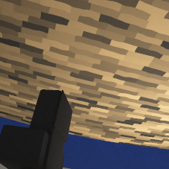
Pixel <3, 86> is how far from the camera? No need to be exact.

639 millimetres

Which sits closer to the camera, pixel <24, 119> or pixel <70, 32>, in this frame?

pixel <70, 32>

Depth estimate for pixel <99, 39>, please. No need to be exact.

444 millimetres

Is pixel <32, 78> less than 330 millimetres out from the lens? Reply YES or NO.

NO

please estimate depth for pixel <125, 39>
No need to be exact.

436 millimetres

Find the distance between pixel <37, 15> and the camera. No need to be exact.

419 millimetres

